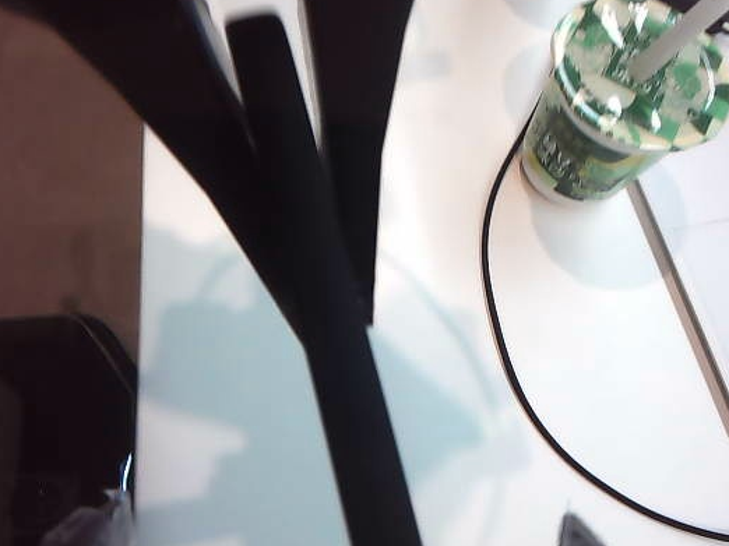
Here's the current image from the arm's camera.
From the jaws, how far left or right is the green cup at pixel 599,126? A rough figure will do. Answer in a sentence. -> Measured left/right from the fingertips, the green cup at pixel 599,126 sits 9 centimeters right.
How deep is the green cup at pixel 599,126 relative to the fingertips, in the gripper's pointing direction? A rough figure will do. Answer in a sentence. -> Along the gripper's pointing direction, the green cup at pixel 599,126 lies ahead of the fingertips by 22 centimeters.
